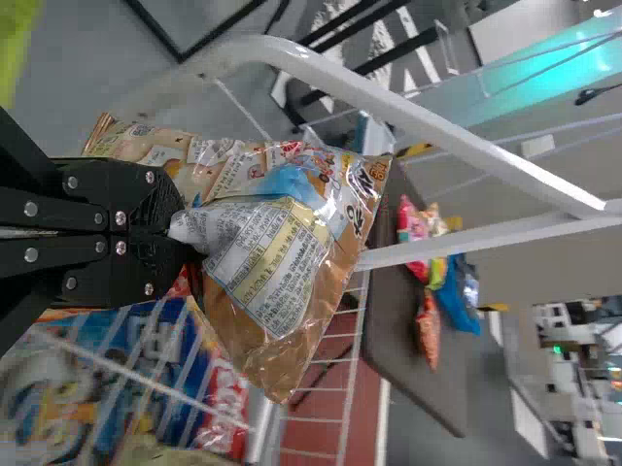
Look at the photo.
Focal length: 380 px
Is the camera more than 3 m away from point [215, 18]? (yes/no)
=> no
Is the camera more than 0.69 m away from point [104, 27]? (yes/no)
=> yes
Is the camera more than 2 m away from point [115, 98]? (yes/no)
=> no
Is the camera more than 0.5 m away from point [39, 36]? (yes/no)
=> yes
Is the camera more than 0.09 m away from point [232, 209]? (yes/no)
=> yes
Is the camera more than 0.7 m away from point [442, 328]? (yes/no)
=> yes
So how far away from us is point [160, 233] in this picture?
=> 0.15 m
